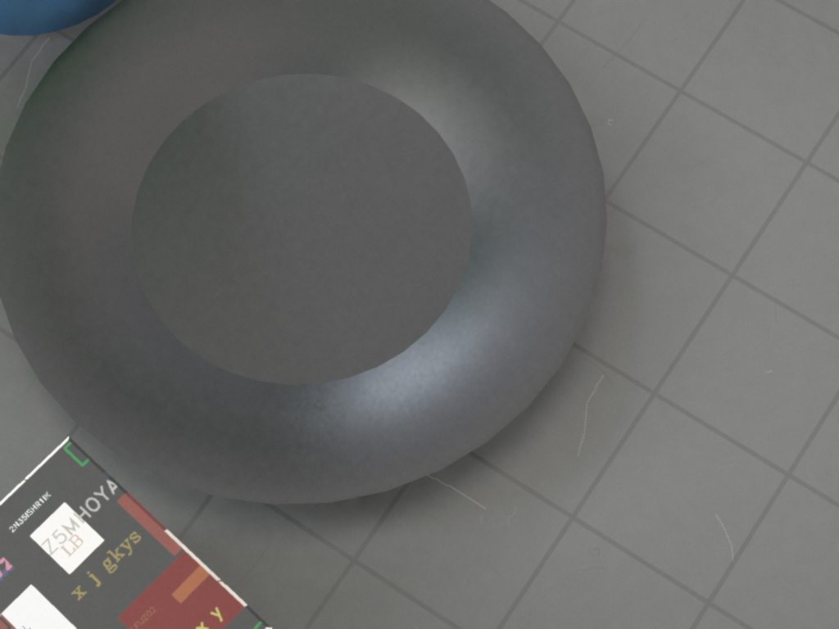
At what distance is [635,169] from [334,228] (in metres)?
0.09

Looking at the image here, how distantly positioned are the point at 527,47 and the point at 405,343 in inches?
3.71

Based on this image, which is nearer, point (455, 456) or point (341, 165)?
point (455, 456)

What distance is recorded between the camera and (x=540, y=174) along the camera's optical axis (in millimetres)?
554

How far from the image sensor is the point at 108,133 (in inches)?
22.13

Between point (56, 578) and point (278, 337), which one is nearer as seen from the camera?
point (56, 578)

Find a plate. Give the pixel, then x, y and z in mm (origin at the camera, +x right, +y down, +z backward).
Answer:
(299, 237), at (-34, -22, -556)

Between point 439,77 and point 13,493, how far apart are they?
0.618ft

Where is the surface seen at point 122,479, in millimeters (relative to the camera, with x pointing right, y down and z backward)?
(-81, 45, -534)

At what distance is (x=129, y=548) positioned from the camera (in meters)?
0.45

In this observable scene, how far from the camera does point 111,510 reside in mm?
451

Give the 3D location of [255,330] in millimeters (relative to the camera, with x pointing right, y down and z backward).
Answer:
(-46, 4, -546)

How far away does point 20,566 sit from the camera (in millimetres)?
446

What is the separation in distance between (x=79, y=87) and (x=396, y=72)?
92mm

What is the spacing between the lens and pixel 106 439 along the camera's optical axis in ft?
1.72

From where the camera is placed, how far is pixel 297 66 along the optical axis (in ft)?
1.89

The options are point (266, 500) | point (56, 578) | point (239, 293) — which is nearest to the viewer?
point (56, 578)

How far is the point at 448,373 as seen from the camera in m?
0.53
